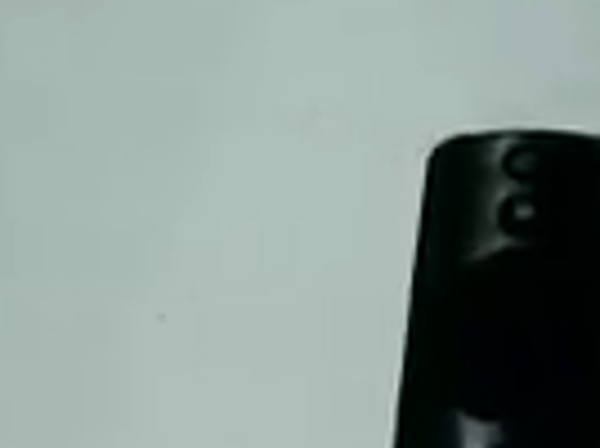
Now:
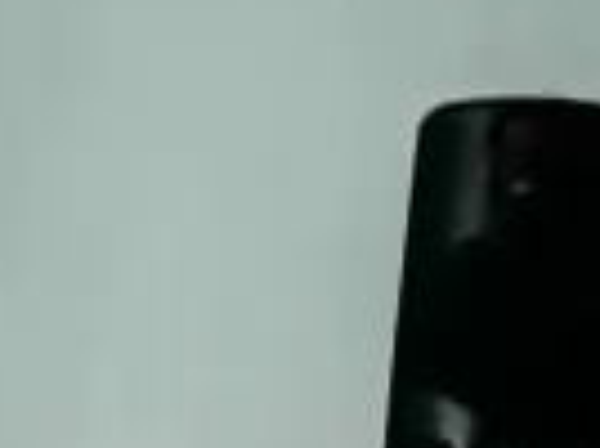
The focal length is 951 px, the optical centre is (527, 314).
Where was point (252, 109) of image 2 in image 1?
out of view
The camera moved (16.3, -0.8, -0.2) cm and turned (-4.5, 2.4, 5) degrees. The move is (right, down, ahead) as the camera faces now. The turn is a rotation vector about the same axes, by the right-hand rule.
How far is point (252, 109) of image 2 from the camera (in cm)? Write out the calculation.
Match in image 1: out of view, so can't triangulate
Depth: about 18.3 cm
